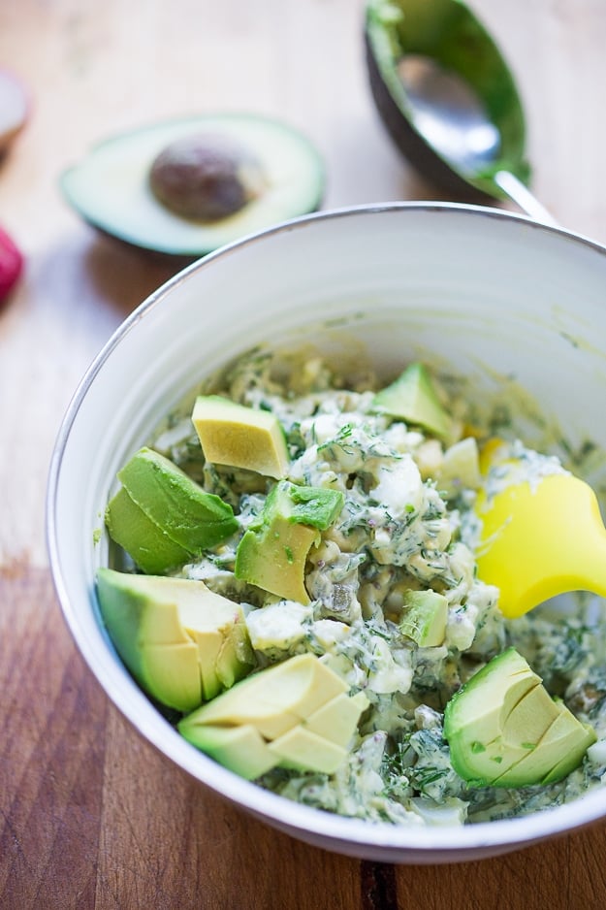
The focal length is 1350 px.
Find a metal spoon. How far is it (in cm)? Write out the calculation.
Pixel: (461, 127)
Edges: (404, 59), (544, 222)
Size in the image = √((544 − 404)² + (222 − 59)²) = 215 px
Actual size ≈ 8.6 cm
Distance from the camera = focal length × actual size / size in the image = 1350 × 8.6 / 215 = 54.0 cm
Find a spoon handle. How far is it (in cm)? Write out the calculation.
Pixel: (523, 197)
Edges: (496, 172), (556, 226)
Size in the image = √((556 − 496)² + (226 − 172)²) = 81 px
Actual size ≈ 3.0 cm
Distance from the camera = focal length × actual size / size in the image = 1350 × 3.0 / 81 = 50.0 cm
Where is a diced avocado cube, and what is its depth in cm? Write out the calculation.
Pixel: (175, 634)
Edges: (97, 580), (237, 679)
Size in the image = √((237 − 97)² + (679 − 580)²) = 171 px
Actual size ≈ 4.8 cm
Distance from the camera = focal length × actual size / size in the image = 1350 × 4.8 / 171 = 37.9 cm
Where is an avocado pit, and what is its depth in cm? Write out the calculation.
Pixel: (206, 177)
Edges: (149, 177), (265, 177)
Size in the image = 265 − 149 = 116 px
Actual size ≈ 4.3 cm
Distance from the camera = focal length × actual size / size in the image = 1350 × 4.3 / 116 = 50.0 cm
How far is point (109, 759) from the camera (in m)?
0.428
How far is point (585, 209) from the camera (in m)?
0.538
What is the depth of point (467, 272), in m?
0.446
